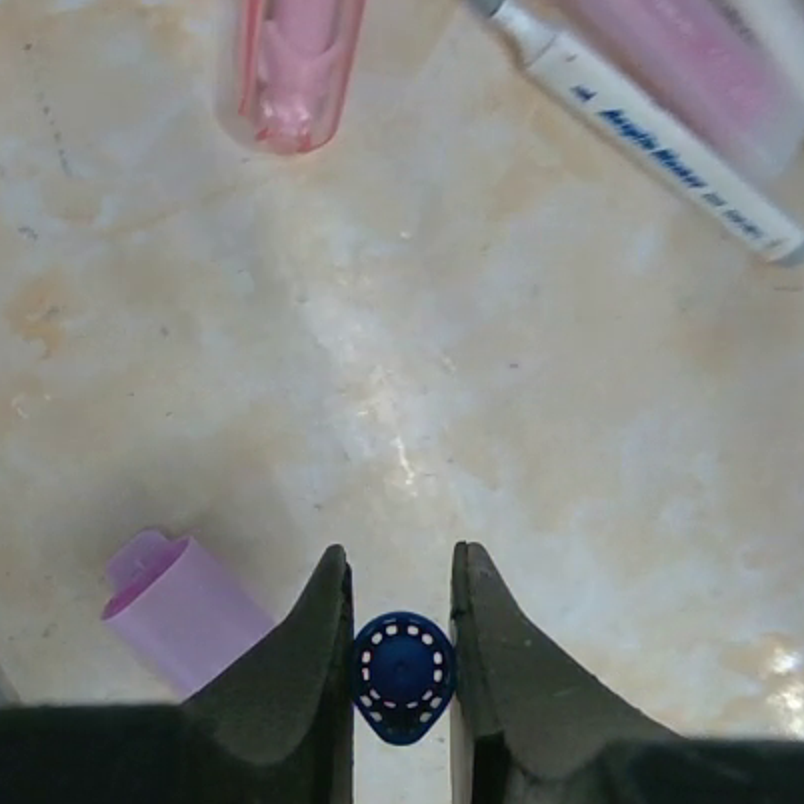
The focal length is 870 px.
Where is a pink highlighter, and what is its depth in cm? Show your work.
Location: (277, 53)
Edges: (241, 55), (351, 65)
Size in the image = sqrt((351 - 241)^2 + (65 - 55)^2) = 110 px
True size: about 2.1 cm
Distance = focal length * true size / size in the image = 870 * 2.1 / 110 = 16.6 cm
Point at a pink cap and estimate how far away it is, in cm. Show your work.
Location: (183, 613)
Edges: (136, 649), (221, 564)
Size in the image = sqrt((221 - 136)^2 + (649 - 564)^2) = 120 px
True size: about 2.3 cm
Distance = focal length * true size / size in the image = 870 * 2.3 / 120 = 16.7 cm
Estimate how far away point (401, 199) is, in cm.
19.1
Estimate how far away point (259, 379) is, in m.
0.184
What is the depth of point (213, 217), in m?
0.176
